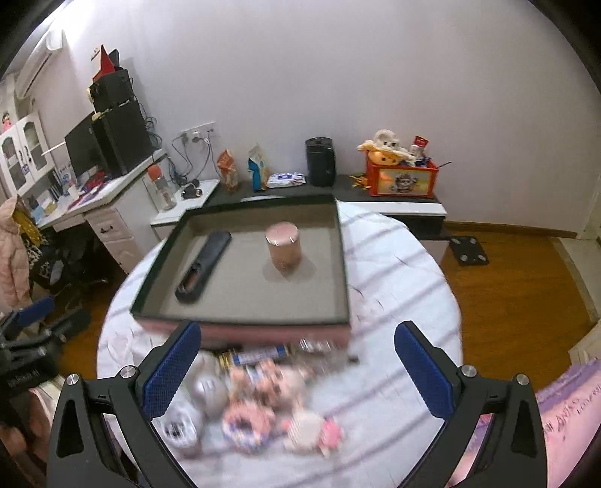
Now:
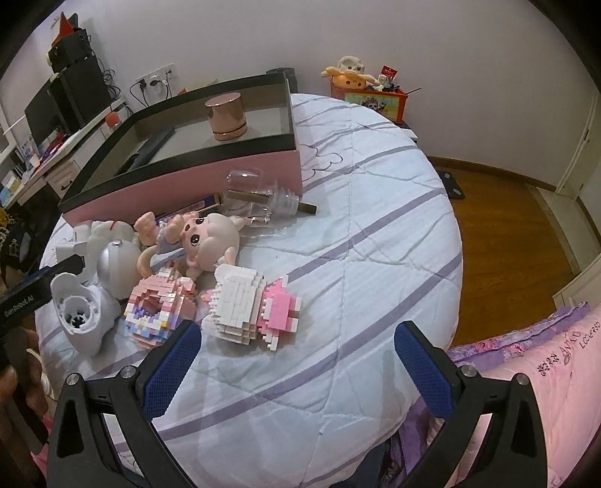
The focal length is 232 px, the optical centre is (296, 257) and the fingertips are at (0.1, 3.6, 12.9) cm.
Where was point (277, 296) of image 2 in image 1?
[330, 428]
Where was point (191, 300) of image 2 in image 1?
[272, 424]
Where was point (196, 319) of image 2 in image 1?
[274, 433]
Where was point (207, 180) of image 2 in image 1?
[279, 337]
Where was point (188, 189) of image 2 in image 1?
[262, 338]
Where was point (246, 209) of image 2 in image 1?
[309, 361]
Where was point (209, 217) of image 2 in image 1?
[286, 375]
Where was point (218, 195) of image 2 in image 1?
[287, 345]
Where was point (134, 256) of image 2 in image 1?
[225, 391]
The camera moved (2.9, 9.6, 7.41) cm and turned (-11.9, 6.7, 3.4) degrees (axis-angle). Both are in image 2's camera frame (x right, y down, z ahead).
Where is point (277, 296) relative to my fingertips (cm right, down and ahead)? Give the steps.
Match in image 1: (330, 428)
Lens distortion: too large to triangulate
Estimated depth ≈ 12.3 cm
Right of the camera = (x − centre x) × depth ÷ focal length = (277 − 296) × 12.3 ÷ 232 = -1.0 cm
Down from the camera = (y − centre y) × depth ÷ focal length = (296 − 257) × 12.3 ÷ 232 = 2.1 cm
Offset = (right, down, depth) − fingertips = (-1.0, 2.1, 12.3) − (0.1, 3.6, 12.9) = (-1.1, -1.5, -0.6) cm
Between the fingers? maybe
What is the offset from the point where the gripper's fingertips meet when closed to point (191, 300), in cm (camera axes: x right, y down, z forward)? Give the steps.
Match in image 1: (272, 424)
Lens distortion: too large to triangulate
Estimated depth ≈ 13.6 cm
Right of the camera ≈ -6.7 cm
Down from the camera ≈ 2.8 cm
Offset = (right, down, depth) − fingertips = (-6.7, 2.8, 13.6) − (0.1, 3.6, 12.9) = (-6.8, -0.8, 0.7) cm
Between the fingers? no
